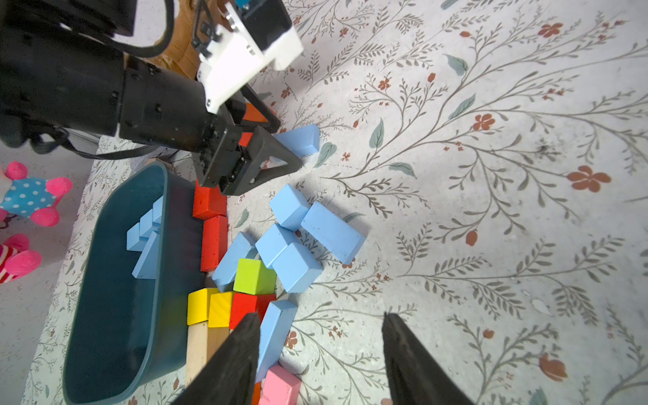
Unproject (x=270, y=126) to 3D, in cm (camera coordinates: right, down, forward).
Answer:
(-6.6, -8.7, 29.1)

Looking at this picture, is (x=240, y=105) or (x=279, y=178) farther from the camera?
(x=279, y=178)

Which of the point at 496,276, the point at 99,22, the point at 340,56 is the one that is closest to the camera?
the point at 99,22

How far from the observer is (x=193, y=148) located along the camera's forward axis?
0.191 m

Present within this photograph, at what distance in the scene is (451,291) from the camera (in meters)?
0.171

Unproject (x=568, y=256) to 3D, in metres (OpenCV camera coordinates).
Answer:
(0.162, 0.036, 0.148)

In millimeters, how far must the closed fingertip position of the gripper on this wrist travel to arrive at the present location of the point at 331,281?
122

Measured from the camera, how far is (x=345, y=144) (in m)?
0.253

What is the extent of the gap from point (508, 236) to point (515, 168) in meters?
0.050

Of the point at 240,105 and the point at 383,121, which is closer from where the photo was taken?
the point at 240,105

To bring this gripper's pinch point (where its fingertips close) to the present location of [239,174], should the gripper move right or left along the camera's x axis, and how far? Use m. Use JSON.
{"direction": "left", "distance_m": 0.076}

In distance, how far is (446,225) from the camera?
185 millimetres

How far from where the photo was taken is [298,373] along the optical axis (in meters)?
0.204

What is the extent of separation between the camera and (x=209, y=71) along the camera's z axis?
18.7 cm

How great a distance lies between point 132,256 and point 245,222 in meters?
0.210

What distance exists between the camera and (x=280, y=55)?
0.185 m

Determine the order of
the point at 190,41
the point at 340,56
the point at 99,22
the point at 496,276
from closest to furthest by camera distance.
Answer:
the point at 99,22
the point at 496,276
the point at 340,56
the point at 190,41

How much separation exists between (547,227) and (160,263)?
335 millimetres

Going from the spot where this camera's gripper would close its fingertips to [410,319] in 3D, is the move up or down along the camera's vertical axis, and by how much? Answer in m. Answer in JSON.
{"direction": "down", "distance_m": 0.038}

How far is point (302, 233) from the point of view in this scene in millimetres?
245

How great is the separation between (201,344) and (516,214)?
0.298 meters

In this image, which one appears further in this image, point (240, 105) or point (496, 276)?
point (240, 105)

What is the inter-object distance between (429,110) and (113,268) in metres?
0.452

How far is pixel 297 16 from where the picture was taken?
36.8 cm

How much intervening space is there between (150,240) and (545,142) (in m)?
0.443

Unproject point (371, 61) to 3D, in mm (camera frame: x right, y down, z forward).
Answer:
(60, -152, 271)

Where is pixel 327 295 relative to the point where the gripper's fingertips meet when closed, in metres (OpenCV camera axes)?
(0.005, 0.034, 0.118)
